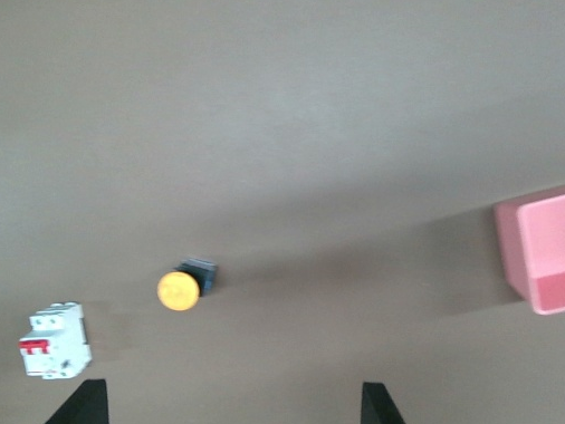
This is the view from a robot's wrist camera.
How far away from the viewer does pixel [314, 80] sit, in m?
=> The camera is 0.461 m from pixel [314, 80].
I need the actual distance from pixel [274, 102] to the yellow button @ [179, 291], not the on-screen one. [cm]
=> roughly 22.1 cm
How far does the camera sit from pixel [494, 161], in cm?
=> The camera is 46.4 cm from pixel [494, 161].
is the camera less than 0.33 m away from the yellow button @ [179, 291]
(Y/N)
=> N
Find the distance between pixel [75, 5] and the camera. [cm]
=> Approximately 46.2 cm.
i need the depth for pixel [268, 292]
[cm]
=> Roughly 49.3 cm.
